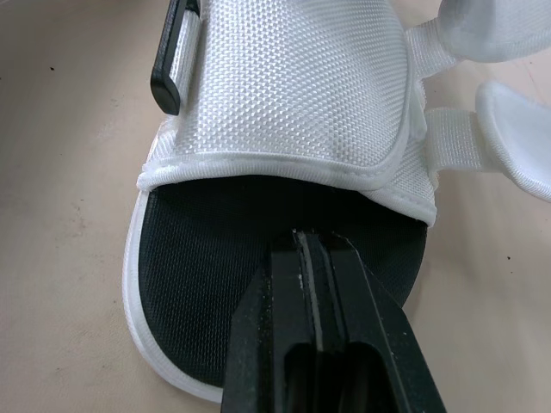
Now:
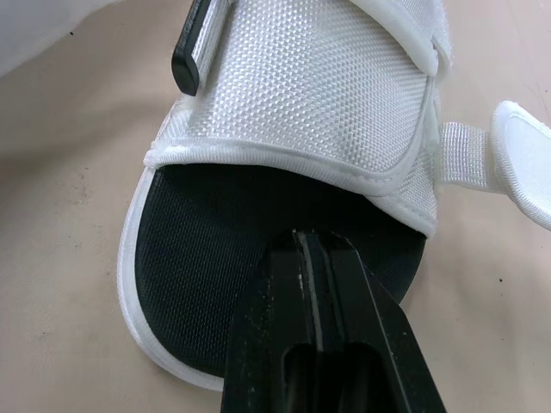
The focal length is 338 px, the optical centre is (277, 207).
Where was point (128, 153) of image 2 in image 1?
[121, 179]
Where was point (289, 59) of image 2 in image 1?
[266, 67]
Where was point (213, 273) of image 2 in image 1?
[217, 288]
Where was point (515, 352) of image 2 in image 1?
[532, 328]
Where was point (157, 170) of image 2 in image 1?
[150, 193]
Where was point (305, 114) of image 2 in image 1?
[288, 118]
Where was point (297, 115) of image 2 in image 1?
[281, 121]
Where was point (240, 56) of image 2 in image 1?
[217, 70]
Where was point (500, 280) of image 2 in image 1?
[508, 259]
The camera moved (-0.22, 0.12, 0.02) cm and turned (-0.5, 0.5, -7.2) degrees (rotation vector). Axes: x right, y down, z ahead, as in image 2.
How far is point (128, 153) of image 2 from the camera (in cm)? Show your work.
Same point in image 1: (121, 179)
Lens distortion: small
Corrected for the turn = (121, 179) rotated by (0.5, -0.5, 7.2) degrees = (122, 156)
Parallax in x = 122 - 128 = -6 px, too small to triangulate
Estimated depth ≈ 11.2 cm
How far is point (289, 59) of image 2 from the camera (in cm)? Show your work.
Same point in image 1: (266, 67)
Lens distortion: small
Corrected for the turn = (266, 67) rotated by (0.5, -0.5, 7.2) degrees = (281, 63)
Parallax in x = 281 - 289 = -8 px, too small to triangulate
Estimated depth ≈ 8.5 cm
